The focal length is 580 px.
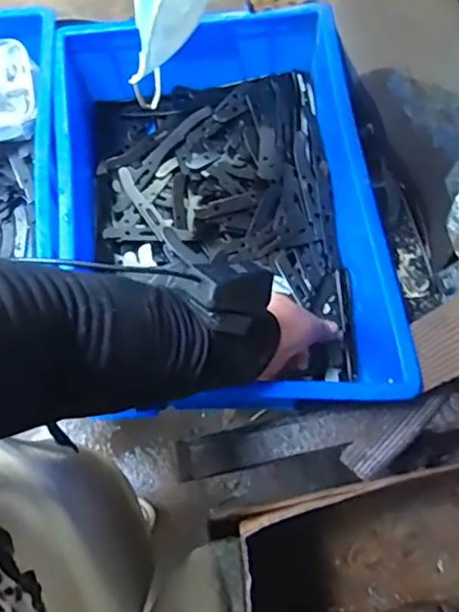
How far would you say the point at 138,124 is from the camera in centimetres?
69.3

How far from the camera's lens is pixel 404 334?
0.517m

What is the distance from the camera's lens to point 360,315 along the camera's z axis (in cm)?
58.6

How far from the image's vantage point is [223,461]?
21.30 inches

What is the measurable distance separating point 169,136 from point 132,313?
38.5 cm

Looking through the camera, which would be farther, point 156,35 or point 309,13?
point 309,13

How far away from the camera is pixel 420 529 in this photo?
0.580m

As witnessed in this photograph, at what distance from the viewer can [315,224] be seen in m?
0.616

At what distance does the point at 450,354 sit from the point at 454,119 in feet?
0.610

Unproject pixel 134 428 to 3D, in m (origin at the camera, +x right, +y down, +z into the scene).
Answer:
(-0.201, 0.253, 1.225)

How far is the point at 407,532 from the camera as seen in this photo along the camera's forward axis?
57.5cm

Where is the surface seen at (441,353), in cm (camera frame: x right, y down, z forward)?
(17.1, 3.6, 48.5)

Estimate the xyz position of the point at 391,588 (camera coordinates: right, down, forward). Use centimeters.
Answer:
(14.3, 25.1, 55.2)

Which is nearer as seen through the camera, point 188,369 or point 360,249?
point 188,369

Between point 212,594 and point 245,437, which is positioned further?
point 245,437

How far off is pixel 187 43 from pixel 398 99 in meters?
0.251

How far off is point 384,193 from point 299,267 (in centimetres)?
11.8

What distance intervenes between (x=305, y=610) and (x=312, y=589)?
0.018m

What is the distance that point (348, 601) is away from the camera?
54.3 centimetres

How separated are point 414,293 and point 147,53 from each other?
0.361 meters

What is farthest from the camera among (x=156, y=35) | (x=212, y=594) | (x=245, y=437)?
(x=245, y=437)

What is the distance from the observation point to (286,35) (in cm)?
61.9

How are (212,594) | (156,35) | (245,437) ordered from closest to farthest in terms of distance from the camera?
(156,35) < (212,594) < (245,437)
